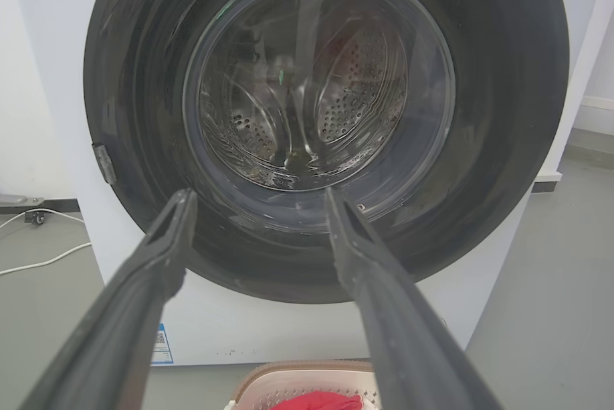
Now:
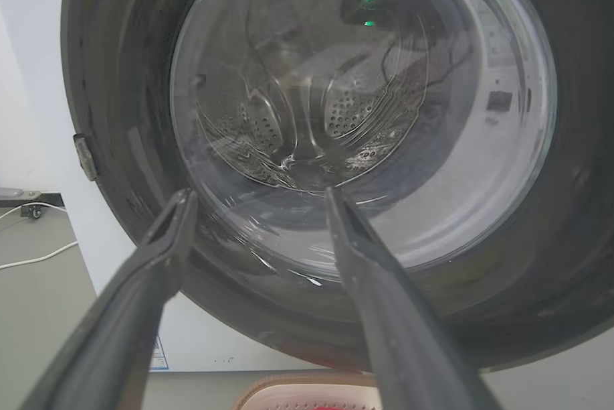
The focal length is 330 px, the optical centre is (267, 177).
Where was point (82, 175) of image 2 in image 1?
[100, 179]
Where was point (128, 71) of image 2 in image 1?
[143, 86]
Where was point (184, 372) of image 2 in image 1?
[188, 366]
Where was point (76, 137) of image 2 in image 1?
[95, 145]
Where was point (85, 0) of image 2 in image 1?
[107, 25]
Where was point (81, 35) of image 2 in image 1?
[103, 55]
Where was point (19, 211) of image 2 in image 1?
[22, 217]
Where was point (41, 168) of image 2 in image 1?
[45, 175]
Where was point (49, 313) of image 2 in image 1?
[56, 314]
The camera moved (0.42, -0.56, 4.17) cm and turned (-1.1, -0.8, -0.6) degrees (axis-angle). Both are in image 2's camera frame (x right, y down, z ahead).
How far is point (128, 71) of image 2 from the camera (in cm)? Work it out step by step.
In image 1: (143, 86)
Lens distortion: small
Without the rotation = (143, 86) rotated by (1.1, 0.8, 0.6) degrees = (149, 78)
Disparity in x = 149 − 128 = 21 px
Pixels from centre = 149 − 267 = -118 px
Depth = (focal length × move right − pixels from centre × move ahead) / disparity = (330 × 0.42 − (-118) × 4.17) / 21 = (138.6 − (-492.06)) / 21 = 630.66 / 21 = 30.0 cm
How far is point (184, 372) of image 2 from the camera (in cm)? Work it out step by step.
In image 1: (188, 366)
Lens distortion: small
Without the rotation = (188, 366) rotated by (1.1, 0.8, 0.6) degrees = (192, 356)
Disparity in y = 356 − 372 = -16 px
Pixels from centre = 356 − 177 = 179 px
Depth = (focal length × move down − pixels from centre × move ahead) / disparity = (330 × (-0.56) − 179 × 4.17) / (-16) = (-184.8 − 746.43) / (-16) = -931.23 / (-16) = 58.2 cm
